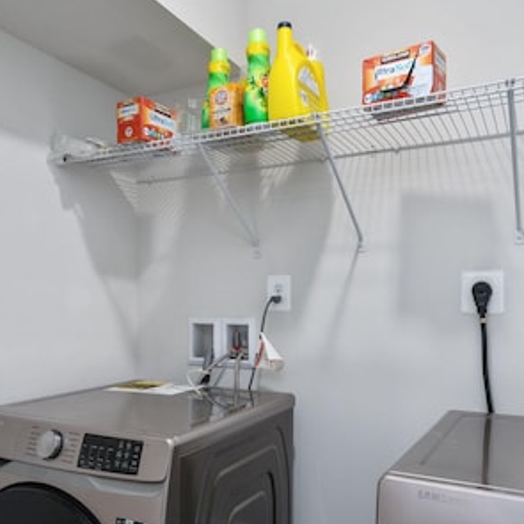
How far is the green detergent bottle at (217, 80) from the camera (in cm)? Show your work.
Opposite edges: (220, 47), (209, 128)
Physical size ≈ 24.9 cm
Size in the image = √((220 − 209)² + (128 − 47)²) = 82 px
Focal length ≈ 500 px
Depth = focal length × physical size ÷ size in the image = 500 × 24.9 ÷ 82 = 151.8 cm
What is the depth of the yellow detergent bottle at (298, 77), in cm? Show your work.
Opposite edges: (286, 21), (295, 119)
Physical size ≈ 27.6 cm
Size in the image = √((295 − 286)² + (119 − 21)²) = 98 px
Depth = focal length × physical size ÷ size in the image = 500 × 27.6 ÷ 98 = 140.8 cm
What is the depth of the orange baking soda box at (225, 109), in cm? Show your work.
Opposite edges: (227, 83), (227, 128)
Physical size ≈ 13.6 cm
Size in the image = 128 − 83 = 45 px
Depth = focal length × physical size ÷ size in the image = 500 × 13.6 ÷ 45 = 151.1 cm
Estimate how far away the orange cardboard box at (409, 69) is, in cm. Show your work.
Opposite edges: (361, 78), (446, 66)
Physical size ≈ 21.0 cm
Size in the image = √((446 − 361)² + (78 − 66)²) = 86 px
Depth = focal length × physical size ÷ size in the image = 500 × 21.0 ÷ 86 = 122.1 cm
